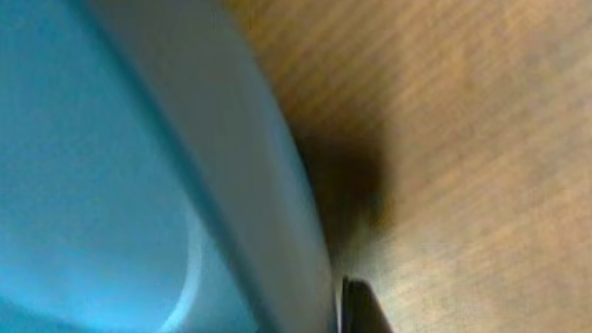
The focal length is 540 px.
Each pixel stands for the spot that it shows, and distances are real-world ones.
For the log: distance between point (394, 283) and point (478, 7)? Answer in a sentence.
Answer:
That's roughly 0.055m.
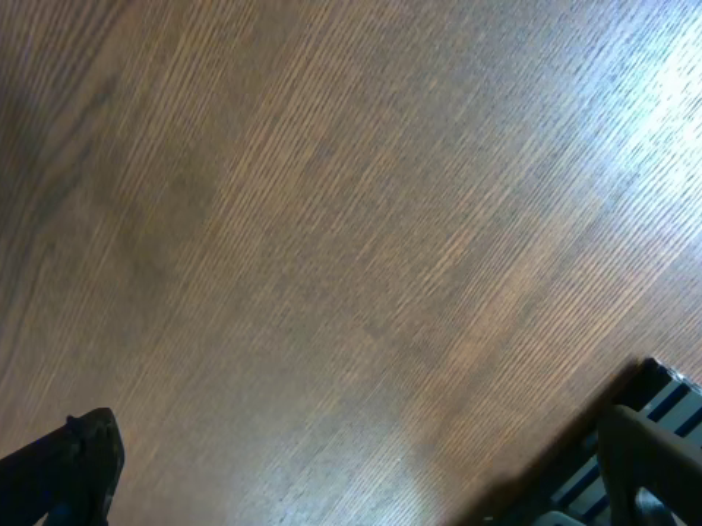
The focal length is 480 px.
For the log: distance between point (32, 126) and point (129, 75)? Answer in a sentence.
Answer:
That's roughly 0.058m.
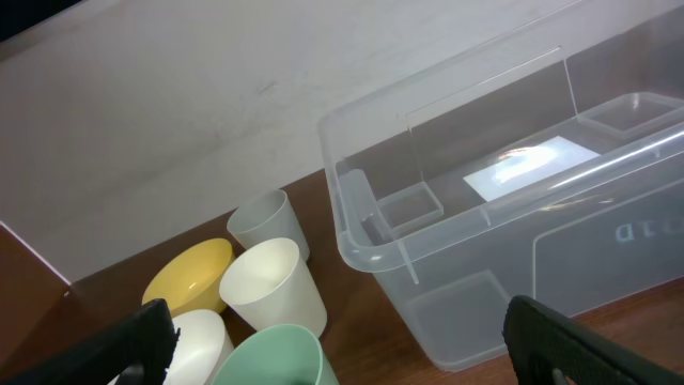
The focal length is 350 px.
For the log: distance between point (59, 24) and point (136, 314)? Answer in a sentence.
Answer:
That's roughly 0.605m.
